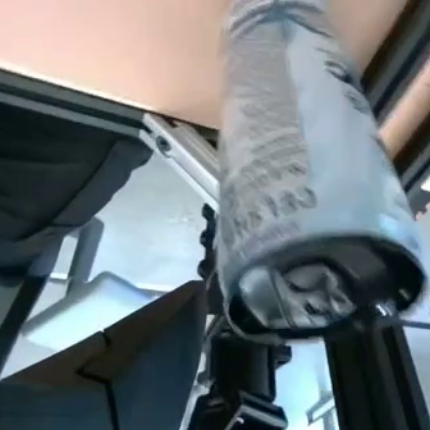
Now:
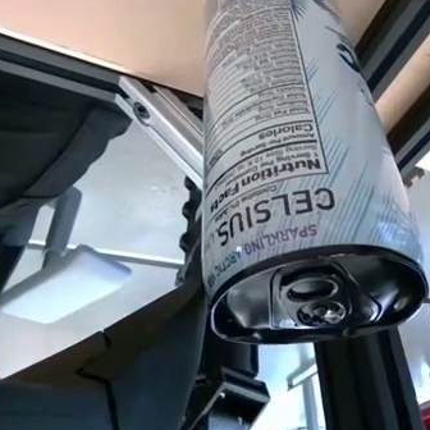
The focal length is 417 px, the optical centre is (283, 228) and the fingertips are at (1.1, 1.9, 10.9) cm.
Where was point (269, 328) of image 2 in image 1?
[286, 328]
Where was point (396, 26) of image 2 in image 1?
[394, 60]
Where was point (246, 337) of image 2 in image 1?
[263, 335]
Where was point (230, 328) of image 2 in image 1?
[248, 326]
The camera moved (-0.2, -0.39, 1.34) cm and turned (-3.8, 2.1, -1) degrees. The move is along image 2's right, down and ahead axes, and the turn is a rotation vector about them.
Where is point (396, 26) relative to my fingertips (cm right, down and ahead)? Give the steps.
Match in image 1: (394, 60)
Lens distortion: small
With the camera's turn undone = (394, 60) rotated by (3.8, -2.1, 1) degrees = (384, 31)
Disparity in x = 384 - 396 = -12 px
Pixels from centre = 384 - 283 = 101 px
Depth = (focal length * move right - pixels from centre * move ahead) / disparity = (417 * (-0.2) - 101 * 1.34) / (-12) = (-83.4 - 135.34) / (-12) = -218.74 / (-12) = 18.2 cm
Right of the camera = (x - centre x) * depth / focal length = (396 - 283) * 18.2 / 417 = 4.9 cm
Down from the camera = (y - centre y) * depth / focal length = (26 - 228) * 18.2 / 417 = -8.8 cm
Offset = (right, down, depth) - fingertips = (4.9, -8.8, 18.2) - (1.1, 1.9, 10.9) = (3.8, -10.7, 7.3) cm
Would closing now pinch that exact spot? no
